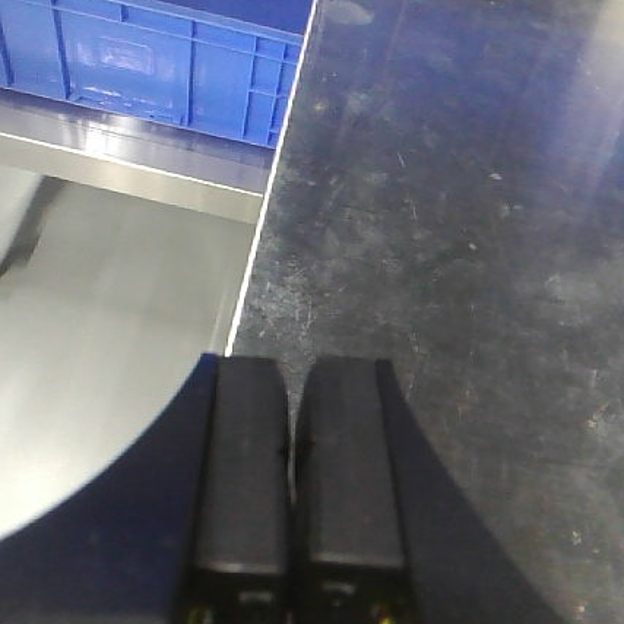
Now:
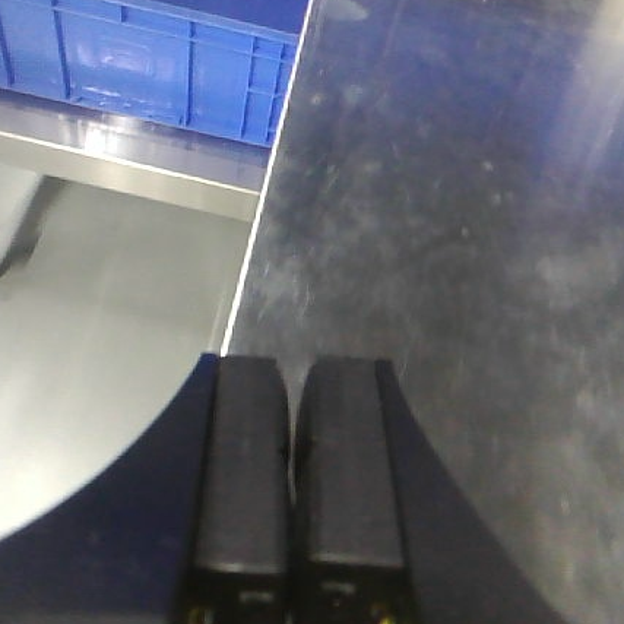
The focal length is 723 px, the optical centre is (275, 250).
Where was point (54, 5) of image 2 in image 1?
[54, 4]
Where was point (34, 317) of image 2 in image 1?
[34, 318]
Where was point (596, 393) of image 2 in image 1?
[608, 418]
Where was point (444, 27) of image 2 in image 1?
[451, 31]
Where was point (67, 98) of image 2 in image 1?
[68, 98]
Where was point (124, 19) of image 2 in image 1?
[125, 18]
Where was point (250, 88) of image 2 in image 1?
[252, 88]
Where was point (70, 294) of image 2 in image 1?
[71, 294]
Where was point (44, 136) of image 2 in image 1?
[44, 137]
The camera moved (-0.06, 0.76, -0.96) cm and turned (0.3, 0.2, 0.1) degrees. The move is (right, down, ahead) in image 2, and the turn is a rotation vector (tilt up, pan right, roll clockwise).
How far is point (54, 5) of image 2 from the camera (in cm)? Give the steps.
Match in image 1: (54, 4)
Lens distortion: small
Without the rotation = (54, 4) rotated by (-0.3, -0.2, -0.1) degrees = (51, 8)
Shift in x = 51 - 54 = -3 px, too small to triangulate
Depth: about 73.2 cm
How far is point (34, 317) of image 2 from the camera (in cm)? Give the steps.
Match in image 1: (34, 318)
Lens distortion: small
Without the rotation = (34, 318) rotated by (-0.3, -0.2, -0.1) degrees = (31, 322)
Shift in y = 322 - 317 = 5 px, too small to triangulate
Depth: about 119.9 cm
